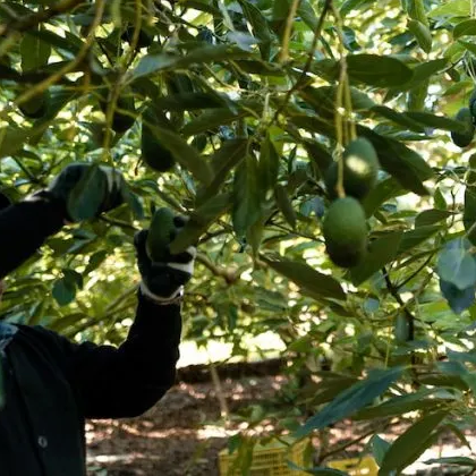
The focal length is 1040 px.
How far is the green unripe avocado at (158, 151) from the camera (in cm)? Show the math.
Edge pixels: (141, 127), (174, 166)
Actual size ≈ 6.2 cm
Size in pixels = √((174 − 141)² + (166 − 127)²) = 51 px
Depth = focal length × actual size / size in pixels = 1040 × 6.2 / 51 = 126.4 cm
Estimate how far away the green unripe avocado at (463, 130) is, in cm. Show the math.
Edge pixels: (469, 108), (459, 147)
Actual size ≈ 6.3 cm
Size in pixels = √((469 − 459)² + (147 − 108)²) = 40 px
Depth = focal length × actual size / size in pixels = 1040 × 6.3 / 40 = 163.8 cm
